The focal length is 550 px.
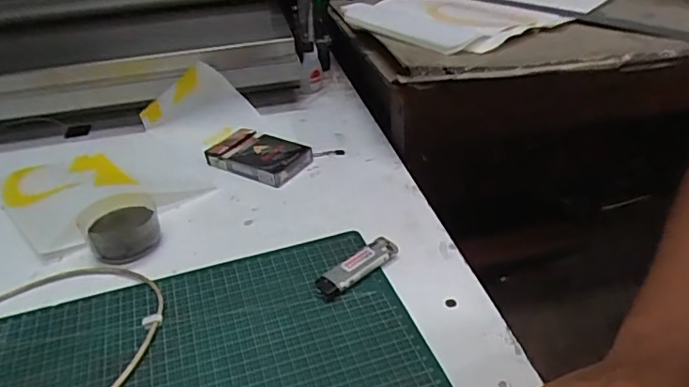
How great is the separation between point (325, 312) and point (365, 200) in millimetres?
152

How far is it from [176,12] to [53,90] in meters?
0.237

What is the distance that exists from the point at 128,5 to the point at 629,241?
3.801 ft

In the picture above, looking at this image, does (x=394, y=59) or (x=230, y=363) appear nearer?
(x=230, y=363)

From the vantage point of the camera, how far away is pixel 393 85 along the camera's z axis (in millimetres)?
549

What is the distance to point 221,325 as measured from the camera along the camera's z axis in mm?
401

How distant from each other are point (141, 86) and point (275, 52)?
0.172 meters

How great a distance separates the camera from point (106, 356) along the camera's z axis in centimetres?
38.5

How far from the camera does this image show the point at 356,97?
0.743 m

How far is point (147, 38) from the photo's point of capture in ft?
2.805

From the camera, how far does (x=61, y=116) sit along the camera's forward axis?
2.327 ft

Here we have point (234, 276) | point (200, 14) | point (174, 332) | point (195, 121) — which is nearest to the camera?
point (174, 332)

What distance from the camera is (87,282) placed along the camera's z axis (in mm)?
457

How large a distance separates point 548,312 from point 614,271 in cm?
18.8

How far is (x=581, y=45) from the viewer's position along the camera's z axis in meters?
0.608

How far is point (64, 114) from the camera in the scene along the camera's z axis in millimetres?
707

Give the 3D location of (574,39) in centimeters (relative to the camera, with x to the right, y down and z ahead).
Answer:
(25.9, -17.3, 62.0)

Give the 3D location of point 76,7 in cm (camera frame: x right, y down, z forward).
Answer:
(-40.3, -27.9, 83.0)

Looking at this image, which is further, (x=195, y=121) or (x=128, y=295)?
(x=195, y=121)

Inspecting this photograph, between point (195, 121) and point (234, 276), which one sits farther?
point (195, 121)

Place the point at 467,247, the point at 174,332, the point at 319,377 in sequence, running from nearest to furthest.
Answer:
1. the point at 319,377
2. the point at 174,332
3. the point at 467,247

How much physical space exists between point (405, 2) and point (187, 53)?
0.963ft

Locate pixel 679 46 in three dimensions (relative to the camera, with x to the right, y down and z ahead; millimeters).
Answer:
(354, -155, 583)
